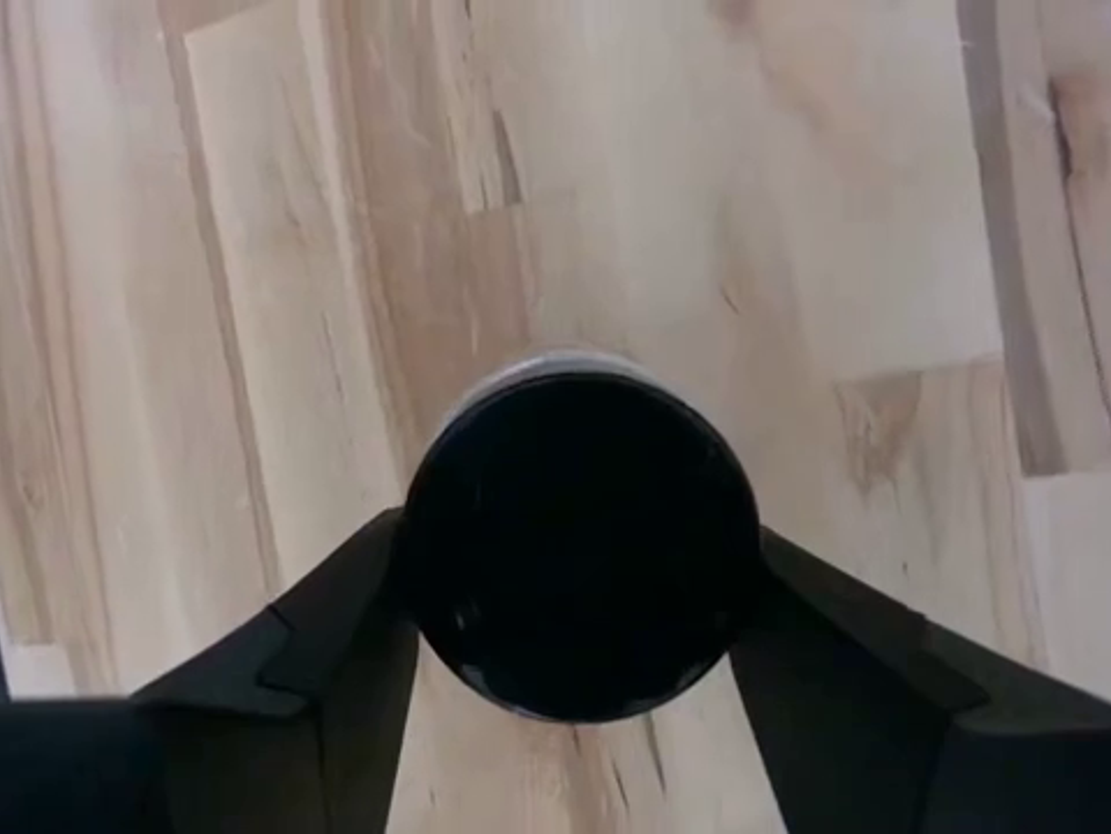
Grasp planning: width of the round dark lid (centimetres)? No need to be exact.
around 4 centimetres
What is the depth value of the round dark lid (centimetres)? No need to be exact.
around 9 centimetres
